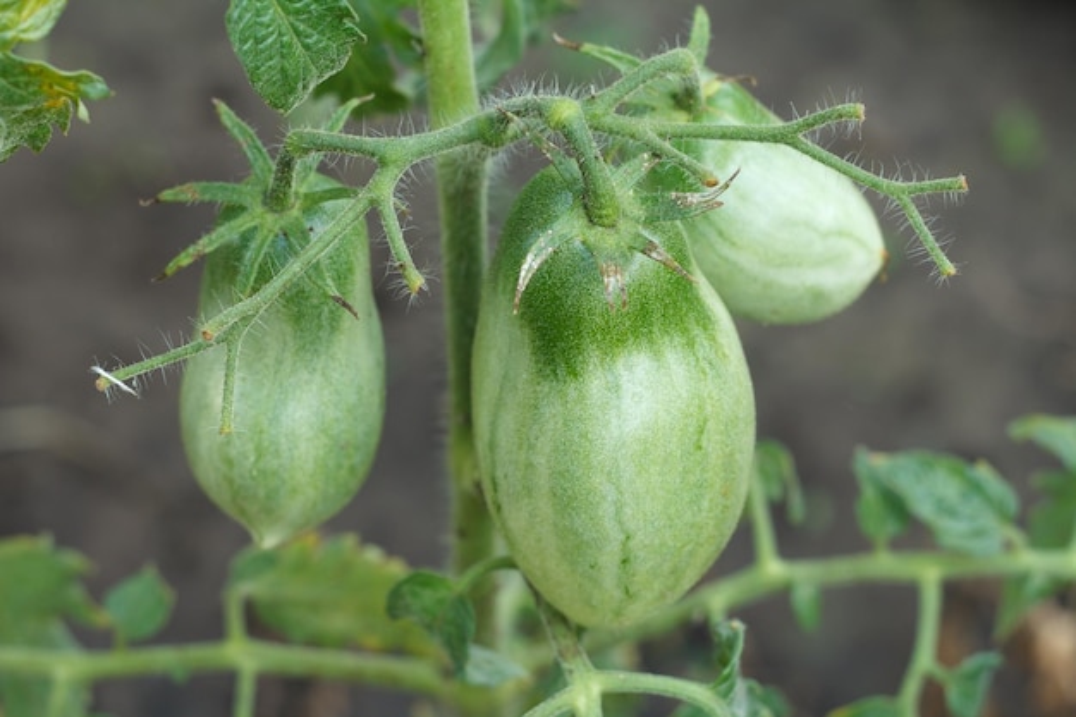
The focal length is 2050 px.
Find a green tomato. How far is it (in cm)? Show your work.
Pixel: (607, 408)
Edge pixels: (556, 174), (638, 618)
Span in the image = sqrt((638 - 556)^2 + (618 - 174)^2) = 452 px
Actual span: about 6.7 cm
Distance = focal length * actual span / span in the image = 2050 * 6.7 / 452 = 30.4 cm
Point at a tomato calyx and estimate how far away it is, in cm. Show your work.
Pixel: (619, 234)
Edge pixels: (519, 269), (734, 177)
Span in the image = sqrt((734 - 519)^2 + (269 - 177)^2) = 234 px
Actual span: about 3.4 cm
Distance = focal length * actual span / span in the image = 2050 * 3.4 / 234 = 29.8 cm
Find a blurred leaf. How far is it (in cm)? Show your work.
Pixel: (329, 594)
Edge pixels: (232, 563), (439, 650)
Span in the image = sqrt((439 - 232)^2 + (650 - 563)^2) = 225 px
Actual span: about 5.0 cm
Distance = focal length * actual span / span in the image = 2050 * 5.0 / 225 = 45.6 cm
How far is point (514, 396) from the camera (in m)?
0.310
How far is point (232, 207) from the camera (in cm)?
32.4
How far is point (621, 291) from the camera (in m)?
0.301
